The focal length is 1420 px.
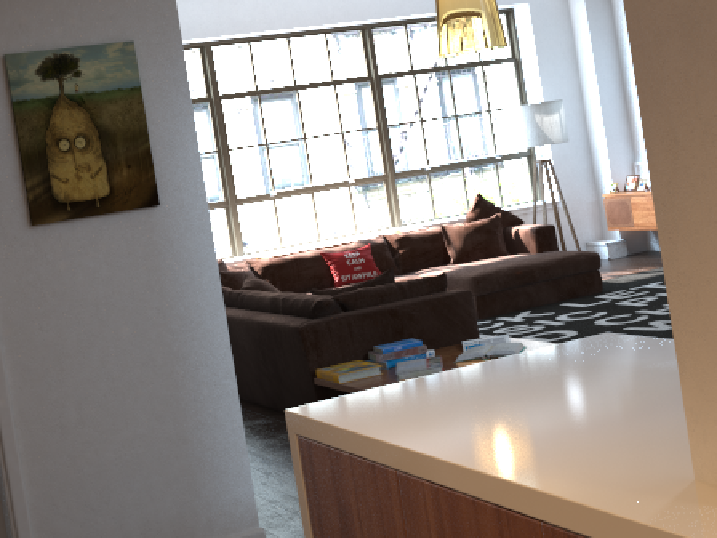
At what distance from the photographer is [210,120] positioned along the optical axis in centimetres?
1268

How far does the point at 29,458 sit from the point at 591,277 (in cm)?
670

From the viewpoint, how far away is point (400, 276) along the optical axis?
11.7 meters

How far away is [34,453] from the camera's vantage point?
509 cm

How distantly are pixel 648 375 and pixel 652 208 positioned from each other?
9.93 m

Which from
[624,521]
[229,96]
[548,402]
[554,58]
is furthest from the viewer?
[554,58]

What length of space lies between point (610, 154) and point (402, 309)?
247 inches

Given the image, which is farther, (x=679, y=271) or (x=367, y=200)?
(x=367, y=200)

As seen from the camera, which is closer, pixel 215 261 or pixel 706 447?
pixel 706 447

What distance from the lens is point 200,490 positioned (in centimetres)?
532

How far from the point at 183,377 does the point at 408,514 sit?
2610mm

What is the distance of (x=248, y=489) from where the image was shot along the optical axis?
5.39 metres

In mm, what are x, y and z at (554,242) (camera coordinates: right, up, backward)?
(1628, 217, -11713)

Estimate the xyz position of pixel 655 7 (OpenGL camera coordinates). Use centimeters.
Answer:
(43, 38, -202)

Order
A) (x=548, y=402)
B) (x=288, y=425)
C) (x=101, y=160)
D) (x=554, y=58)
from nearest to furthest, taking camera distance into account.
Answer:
(x=548, y=402) < (x=288, y=425) < (x=101, y=160) < (x=554, y=58)

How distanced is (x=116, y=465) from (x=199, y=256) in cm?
79

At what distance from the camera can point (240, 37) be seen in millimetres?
12712

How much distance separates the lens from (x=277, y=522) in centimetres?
581

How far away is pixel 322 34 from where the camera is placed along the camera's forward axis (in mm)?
13083

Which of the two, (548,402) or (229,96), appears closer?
(548,402)

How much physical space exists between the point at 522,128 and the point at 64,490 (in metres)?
8.43

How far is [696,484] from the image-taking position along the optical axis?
2.13 metres

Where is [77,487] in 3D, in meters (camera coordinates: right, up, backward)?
(-0.98, -0.76, -5.15)
